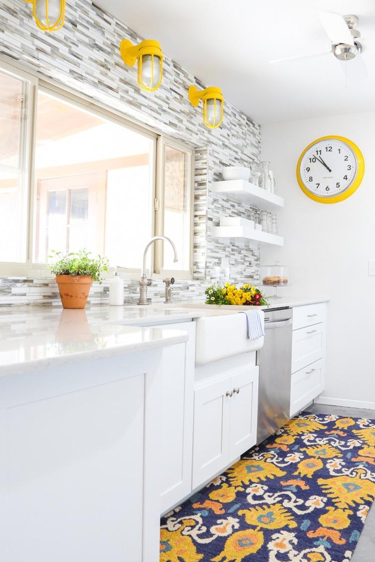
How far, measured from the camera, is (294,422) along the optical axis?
370cm

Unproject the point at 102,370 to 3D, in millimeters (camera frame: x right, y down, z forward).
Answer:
(-207, 219, 1229)

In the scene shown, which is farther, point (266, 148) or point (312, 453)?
point (266, 148)

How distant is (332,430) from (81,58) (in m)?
2.82

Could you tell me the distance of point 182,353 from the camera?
212 cm

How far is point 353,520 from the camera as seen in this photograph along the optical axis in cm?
215

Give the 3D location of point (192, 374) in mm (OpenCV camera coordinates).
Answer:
(21, 407, 2194)

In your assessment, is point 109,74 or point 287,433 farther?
point 287,433

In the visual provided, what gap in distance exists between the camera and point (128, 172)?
10.5 ft

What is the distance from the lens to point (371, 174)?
13.7 feet

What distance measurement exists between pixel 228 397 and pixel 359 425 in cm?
159

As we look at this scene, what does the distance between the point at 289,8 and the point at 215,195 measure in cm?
147

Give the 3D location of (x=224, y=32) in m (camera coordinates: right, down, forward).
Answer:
(0.21, -1.42, 2.86)

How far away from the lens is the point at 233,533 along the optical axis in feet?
6.65

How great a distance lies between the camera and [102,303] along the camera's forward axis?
2692 mm

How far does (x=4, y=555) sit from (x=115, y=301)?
5.49 ft

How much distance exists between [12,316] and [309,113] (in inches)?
130

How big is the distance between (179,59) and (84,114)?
0.84m

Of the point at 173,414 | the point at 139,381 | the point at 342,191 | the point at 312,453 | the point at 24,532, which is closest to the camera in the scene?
the point at 24,532

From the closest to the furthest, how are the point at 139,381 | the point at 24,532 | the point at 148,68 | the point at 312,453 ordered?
the point at 24,532
the point at 139,381
the point at 148,68
the point at 312,453

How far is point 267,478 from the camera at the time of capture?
261 centimetres

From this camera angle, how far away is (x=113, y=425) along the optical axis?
1267mm

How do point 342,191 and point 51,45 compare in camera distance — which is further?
point 342,191
